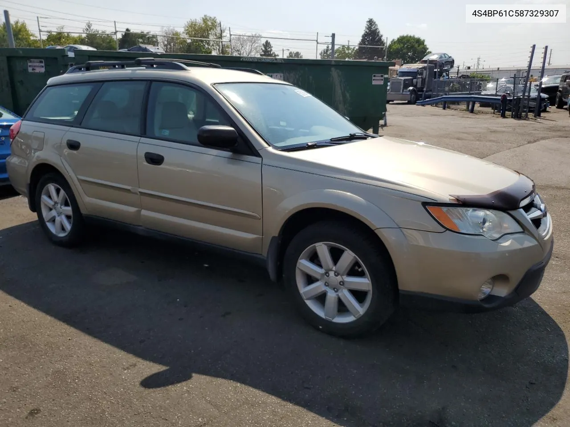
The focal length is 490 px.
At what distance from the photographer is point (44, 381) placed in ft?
9.14

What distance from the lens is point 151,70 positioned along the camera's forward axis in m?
4.22

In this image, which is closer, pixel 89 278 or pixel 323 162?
pixel 323 162

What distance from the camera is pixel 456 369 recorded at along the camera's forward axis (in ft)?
9.55

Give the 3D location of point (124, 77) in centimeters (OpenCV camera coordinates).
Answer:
(-144, -122, 434)

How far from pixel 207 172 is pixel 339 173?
3.46 ft

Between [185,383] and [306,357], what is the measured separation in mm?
744

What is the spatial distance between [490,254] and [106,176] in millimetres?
3191

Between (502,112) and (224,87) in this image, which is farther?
(502,112)

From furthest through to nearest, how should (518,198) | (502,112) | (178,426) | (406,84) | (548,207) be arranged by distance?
1. (406,84)
2. (502,112)
3. (548,207)
4. (518,198)
5. (178,426)

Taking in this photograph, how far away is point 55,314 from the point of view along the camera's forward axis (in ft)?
11.7

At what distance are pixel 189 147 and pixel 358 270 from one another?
1618mm

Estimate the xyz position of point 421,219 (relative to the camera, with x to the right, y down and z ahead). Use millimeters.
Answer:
(783, 35, 2793)

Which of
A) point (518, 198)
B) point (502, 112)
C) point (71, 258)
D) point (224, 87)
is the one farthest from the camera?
point (502, 112)

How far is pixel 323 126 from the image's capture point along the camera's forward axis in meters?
4.11

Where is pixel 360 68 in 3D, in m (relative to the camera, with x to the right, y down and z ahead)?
(1.57, -3.01, 10.07)

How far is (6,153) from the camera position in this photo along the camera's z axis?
6664mm

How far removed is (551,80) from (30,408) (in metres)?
31.8

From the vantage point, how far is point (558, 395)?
2.66 meters

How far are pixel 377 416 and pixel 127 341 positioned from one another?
1.68 meters

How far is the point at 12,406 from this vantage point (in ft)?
8.44

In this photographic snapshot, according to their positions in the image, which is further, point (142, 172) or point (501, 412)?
point (142, 172)

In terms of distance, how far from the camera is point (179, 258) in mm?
4652
